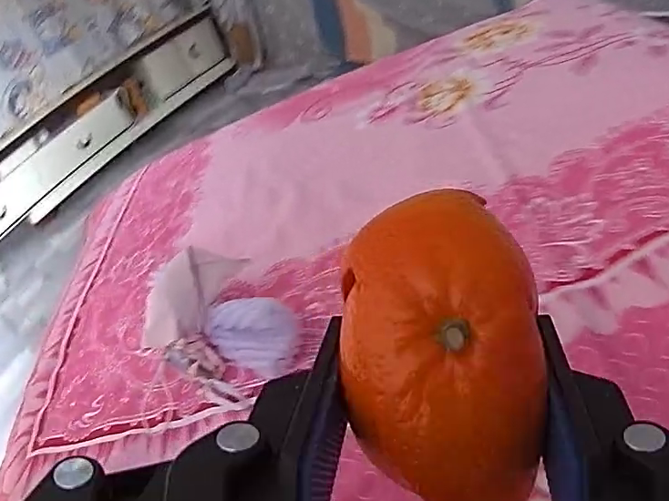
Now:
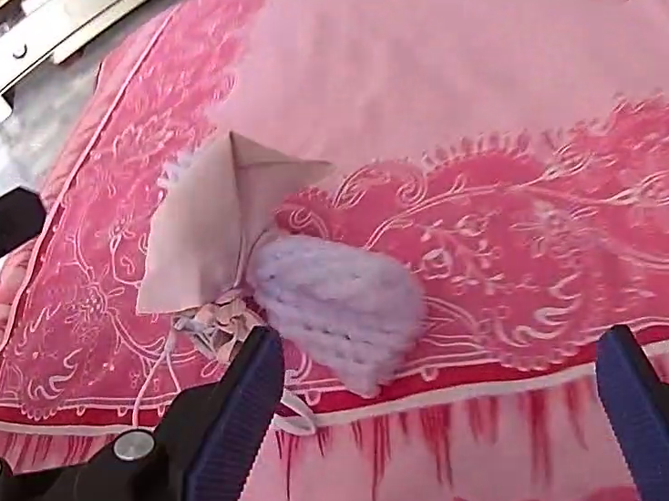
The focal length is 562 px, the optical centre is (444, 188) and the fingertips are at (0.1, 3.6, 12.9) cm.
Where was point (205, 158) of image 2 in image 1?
[177, 262]
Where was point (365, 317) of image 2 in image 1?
[266, 335]
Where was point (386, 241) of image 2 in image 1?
[287, 302]
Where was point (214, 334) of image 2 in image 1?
[186, 362]
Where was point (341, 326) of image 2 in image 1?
[255, 343]
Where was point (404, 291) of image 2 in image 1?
[285, 317]
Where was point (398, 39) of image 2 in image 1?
[298, 180]
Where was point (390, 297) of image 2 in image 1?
[278, 321]
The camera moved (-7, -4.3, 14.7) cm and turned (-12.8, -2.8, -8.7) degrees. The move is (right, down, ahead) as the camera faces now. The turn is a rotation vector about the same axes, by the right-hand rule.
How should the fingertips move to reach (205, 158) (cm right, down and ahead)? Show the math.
Match in image 1: (177, 262)
Lens distortion: too large to triangulate
Estimated depth: about 20.3 cm
Right of the camera: about -9.2 cm
Down from the camera: about -1.1 cm
From the fingertips = (right, down, depth) - fingertips = (-9.2, -1.1, 20.3) - (0.1, 3.6, 12.9) = (-9.3, -4.7, 7.4) cm
Would the fingertips close on that exact spot? no
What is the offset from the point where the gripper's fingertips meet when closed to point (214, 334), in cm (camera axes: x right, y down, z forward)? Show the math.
Match in image 1: (186, 362)
Lens distortion: too large to triangulate
Estimated depth: about 19.3 cm
Right of the camera: about -8.6 cm
Down from the camera: about 5.5 cm
From the fingertips = (right, down, depth) - fingertips = (-8.6, 5.5, 19.3) - (0.1, 3.6, 12.9) = (-8.7, 1.9, 6.4) cm
Would the fingertips close on that exact spot? no
